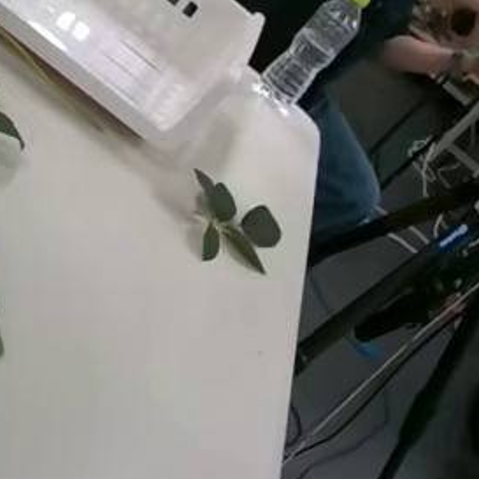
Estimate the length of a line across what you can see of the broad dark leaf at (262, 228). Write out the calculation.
Real size ≈ 4.5 cm
Edge pixels: (250, 210), (273, 245)
Size in the image = √((273 − 250)² + (245 − 210)²) = 42 px
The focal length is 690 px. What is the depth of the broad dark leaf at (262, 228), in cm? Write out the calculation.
Depth = focal length × real size ÷ size in the image = 690 × 4.5 ÷ 42 = 73.9 cm
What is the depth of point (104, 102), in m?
0.674
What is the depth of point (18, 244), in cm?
49.9
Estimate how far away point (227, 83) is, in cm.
66.8
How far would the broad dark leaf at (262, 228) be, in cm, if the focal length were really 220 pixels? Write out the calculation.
Depth = focal length × real size ÷ size in the image = 220 × 4.5 ÷ 42 = 23.6 cm
